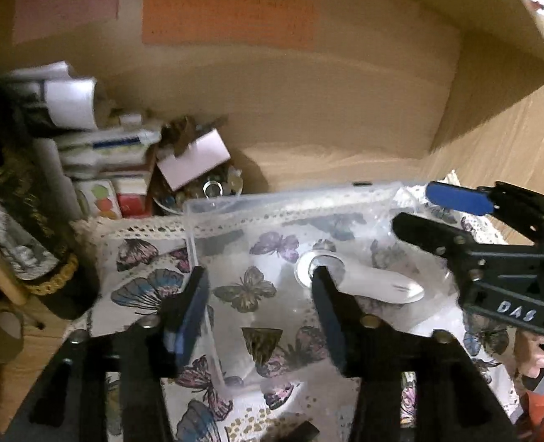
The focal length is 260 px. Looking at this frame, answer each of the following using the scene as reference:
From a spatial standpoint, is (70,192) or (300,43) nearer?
(70,192)

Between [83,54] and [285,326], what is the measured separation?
0.358m

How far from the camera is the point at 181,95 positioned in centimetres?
26.1

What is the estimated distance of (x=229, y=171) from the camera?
0.300m

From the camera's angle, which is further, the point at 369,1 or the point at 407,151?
the point at 407,151

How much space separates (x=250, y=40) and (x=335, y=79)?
0.130m

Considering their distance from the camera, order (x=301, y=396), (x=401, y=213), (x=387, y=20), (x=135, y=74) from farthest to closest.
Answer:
(x=387, y=20)
(x=135, y=74)
(x=301, y=396)
(x=401, y=213)

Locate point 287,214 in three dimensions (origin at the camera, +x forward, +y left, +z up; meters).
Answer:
(0.325, -0.020, 0.009)

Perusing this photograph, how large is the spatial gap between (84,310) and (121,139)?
0.532 feet

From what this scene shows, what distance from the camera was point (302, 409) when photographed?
6.27 inches

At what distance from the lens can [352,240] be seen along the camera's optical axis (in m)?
0.311

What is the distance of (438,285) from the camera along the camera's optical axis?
267mm

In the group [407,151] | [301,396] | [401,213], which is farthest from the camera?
[407,151]

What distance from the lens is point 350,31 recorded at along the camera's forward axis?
256 millimetres

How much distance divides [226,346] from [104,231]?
6.18 inches

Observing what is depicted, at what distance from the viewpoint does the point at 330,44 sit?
0.868ft

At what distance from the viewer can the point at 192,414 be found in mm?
143

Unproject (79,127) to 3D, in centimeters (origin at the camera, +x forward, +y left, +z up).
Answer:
(15.7, 16.0, 7.6)

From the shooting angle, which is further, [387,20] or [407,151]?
[407,151]

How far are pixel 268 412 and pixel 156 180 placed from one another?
0.245 m

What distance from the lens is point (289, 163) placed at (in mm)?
378

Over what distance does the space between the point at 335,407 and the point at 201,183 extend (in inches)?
10.14

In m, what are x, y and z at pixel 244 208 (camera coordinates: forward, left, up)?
(0.250, 0.027, 0.012)
